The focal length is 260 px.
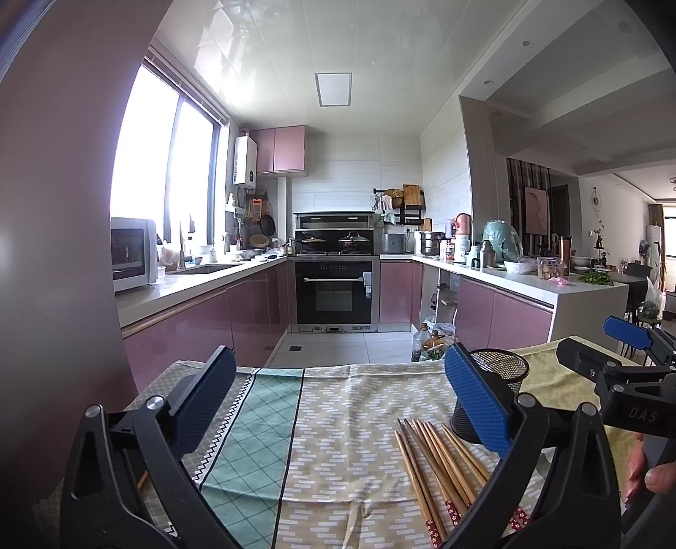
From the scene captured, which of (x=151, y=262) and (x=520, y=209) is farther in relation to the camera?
(x=520, y=209)

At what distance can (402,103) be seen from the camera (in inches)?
81.37

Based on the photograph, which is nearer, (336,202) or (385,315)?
(385,315)

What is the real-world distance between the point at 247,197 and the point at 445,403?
9.333 ft

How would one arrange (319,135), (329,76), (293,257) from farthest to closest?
(319,135) → (293,257) → (329,76)

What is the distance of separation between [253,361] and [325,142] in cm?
255.2

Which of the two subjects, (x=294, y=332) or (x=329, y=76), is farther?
(x=294, y=332)

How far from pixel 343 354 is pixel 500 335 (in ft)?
4.581

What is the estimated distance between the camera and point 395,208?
115.06 inches

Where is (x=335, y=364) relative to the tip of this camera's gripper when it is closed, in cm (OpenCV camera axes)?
(-4.0, 67.4, 181.1)

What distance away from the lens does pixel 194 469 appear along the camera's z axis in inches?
7.38

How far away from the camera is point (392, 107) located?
7.090ft

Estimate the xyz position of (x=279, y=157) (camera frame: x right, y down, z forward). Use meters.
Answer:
(-0.683, -1.293, 2.645)

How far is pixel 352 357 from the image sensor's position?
2060 mm

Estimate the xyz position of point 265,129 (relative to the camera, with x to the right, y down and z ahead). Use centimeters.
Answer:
(-87.0, -165.9, 259.4)

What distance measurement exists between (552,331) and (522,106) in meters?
2.462

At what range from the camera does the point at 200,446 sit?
22.7 centimetres

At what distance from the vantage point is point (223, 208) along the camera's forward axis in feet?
7.364

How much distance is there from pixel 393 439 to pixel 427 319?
195.9cm

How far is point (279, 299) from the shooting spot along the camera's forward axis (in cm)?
223.7

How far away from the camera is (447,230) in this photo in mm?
2065

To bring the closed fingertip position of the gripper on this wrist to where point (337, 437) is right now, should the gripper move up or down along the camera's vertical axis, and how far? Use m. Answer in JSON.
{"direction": "down", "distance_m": 0.167}

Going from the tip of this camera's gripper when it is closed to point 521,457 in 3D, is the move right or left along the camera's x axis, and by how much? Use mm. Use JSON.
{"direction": "right", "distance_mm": 46}

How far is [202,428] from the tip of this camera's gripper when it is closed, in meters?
0.080

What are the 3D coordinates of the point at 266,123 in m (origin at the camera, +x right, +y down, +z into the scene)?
(-0.821, -1.658, 2.465)

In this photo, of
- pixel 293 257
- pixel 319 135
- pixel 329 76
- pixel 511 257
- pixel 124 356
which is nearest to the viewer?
pixel 124 356

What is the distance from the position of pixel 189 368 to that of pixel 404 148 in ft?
10.453
